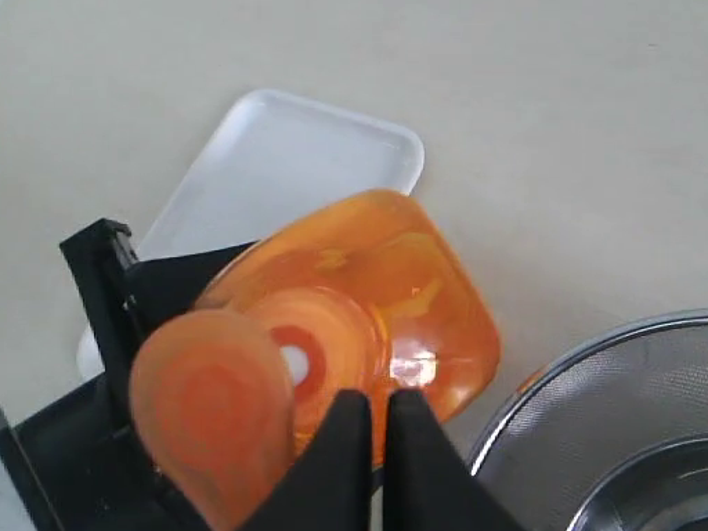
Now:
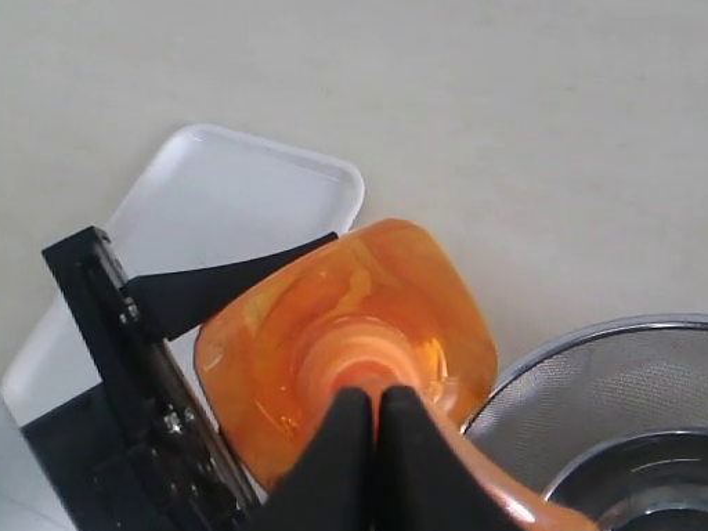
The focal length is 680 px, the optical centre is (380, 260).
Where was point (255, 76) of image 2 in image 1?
[318, 39]
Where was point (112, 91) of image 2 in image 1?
[183, 58]
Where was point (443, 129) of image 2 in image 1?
[507, 93]
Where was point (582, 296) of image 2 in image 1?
[649, 278]
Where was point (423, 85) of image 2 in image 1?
[489, 44]
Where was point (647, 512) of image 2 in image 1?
[698, 522]
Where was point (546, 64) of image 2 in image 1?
[623, 18]
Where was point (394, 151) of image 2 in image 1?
[455, 117]
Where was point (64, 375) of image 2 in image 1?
hidden
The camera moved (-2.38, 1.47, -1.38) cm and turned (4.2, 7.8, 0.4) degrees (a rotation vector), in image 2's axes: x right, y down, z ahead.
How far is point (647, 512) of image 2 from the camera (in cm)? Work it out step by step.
In image 1: (698, 522)
Lens distortion: small
With the camera's turn undone = (698, 522) rotated by (-4.2, -7.8, -0.4) degrees = (601, 563)
Shift in y = 563 − 512 = 51 px
Pixels from centre = 563 − 260 = 303 px
Depth = (focal length × move down − pixels from centre × move ahead) ÷ shift = (680 × 1.47 − 303 × (-1.38)) ÷ 51 = (999.6 − (-418.14)) ÷ 51 = 1417.74 ÷ 51 = 27.8 cm
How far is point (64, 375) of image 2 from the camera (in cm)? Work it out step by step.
In image 1: hidden, so can't triangulate
Depth by eye ≈ 49.7 cm
